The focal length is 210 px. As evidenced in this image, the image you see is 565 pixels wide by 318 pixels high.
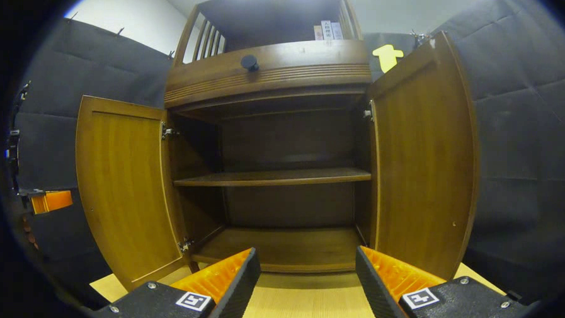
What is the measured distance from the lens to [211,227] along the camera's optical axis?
2.238 ft

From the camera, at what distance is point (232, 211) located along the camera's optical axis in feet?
2.684

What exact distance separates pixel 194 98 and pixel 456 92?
1.650ft

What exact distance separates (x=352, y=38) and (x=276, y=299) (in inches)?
37.00

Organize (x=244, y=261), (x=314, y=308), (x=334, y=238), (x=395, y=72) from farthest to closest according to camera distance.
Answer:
(x=334, y=238), (x=314, y=308), (x=395, y=72), (x=244, y=261)

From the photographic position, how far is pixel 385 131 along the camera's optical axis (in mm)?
372

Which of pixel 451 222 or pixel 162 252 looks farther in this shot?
pixel 162 252

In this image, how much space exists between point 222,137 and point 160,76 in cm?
111.1

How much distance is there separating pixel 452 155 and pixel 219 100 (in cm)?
47.8

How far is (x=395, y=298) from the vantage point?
64 millimetres

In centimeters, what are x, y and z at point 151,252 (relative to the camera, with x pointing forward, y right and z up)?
(38.4, -34.4, -26.2)

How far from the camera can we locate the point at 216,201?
2.501ft

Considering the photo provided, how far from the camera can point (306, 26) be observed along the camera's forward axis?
77.5 centimetres

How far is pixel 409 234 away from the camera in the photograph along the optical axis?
27.5cm

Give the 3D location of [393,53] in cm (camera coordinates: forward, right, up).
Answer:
(112.3, 78.5, 89.3)

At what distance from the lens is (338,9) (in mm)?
620

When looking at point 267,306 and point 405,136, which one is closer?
point 405,136

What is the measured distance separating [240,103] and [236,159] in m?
0.344

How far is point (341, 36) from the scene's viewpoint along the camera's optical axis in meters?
0.673

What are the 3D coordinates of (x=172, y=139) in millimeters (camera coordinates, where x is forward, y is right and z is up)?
(499, -304, 61)

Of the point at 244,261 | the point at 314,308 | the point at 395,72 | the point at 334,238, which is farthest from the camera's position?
the point at 334,238

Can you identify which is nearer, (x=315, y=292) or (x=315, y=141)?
(x=315, y=292)

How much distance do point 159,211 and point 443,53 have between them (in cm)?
64.6
